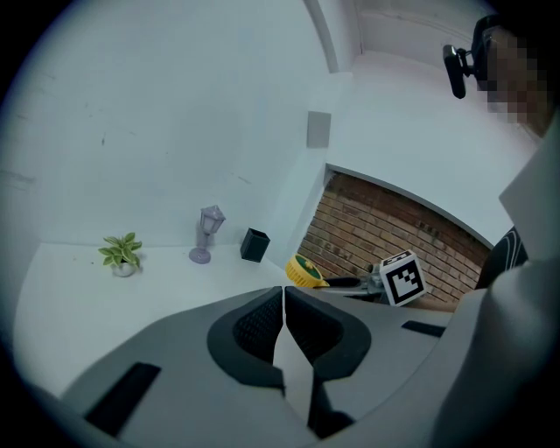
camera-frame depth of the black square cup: 21 in
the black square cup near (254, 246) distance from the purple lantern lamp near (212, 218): 9 in
